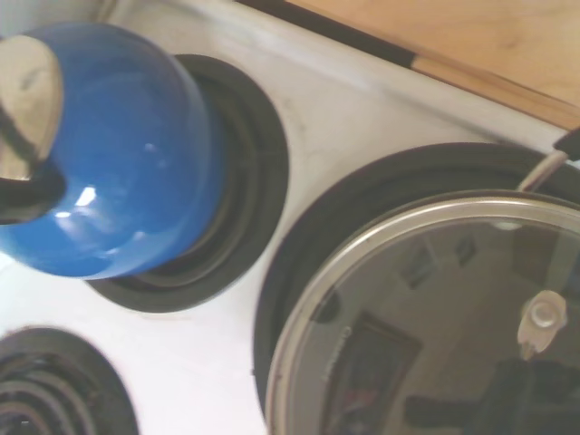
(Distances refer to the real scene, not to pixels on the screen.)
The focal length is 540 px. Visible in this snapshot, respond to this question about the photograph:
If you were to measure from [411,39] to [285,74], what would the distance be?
92mm

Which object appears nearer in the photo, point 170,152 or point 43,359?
point 170,152

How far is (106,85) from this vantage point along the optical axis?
10.88 inches

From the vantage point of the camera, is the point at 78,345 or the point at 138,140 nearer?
the point at 138,140

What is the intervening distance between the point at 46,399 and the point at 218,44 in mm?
295

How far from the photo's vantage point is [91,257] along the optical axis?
298 millimetres

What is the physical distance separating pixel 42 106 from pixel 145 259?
0.345 feet

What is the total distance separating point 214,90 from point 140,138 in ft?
0.395

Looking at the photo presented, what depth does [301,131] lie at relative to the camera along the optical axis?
385 mm

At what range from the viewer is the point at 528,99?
342 mm

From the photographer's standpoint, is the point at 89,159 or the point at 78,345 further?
the point at 78,345

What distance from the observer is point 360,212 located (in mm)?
347

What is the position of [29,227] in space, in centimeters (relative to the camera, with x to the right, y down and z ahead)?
(-13.5, 0.3, 27.5)

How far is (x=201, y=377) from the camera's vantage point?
1.241ft

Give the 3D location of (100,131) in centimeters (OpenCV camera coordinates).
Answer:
(-9.8, -4.4, 27.2)

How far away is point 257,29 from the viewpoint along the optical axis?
1.323 feet

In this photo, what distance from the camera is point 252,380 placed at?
1.206ft
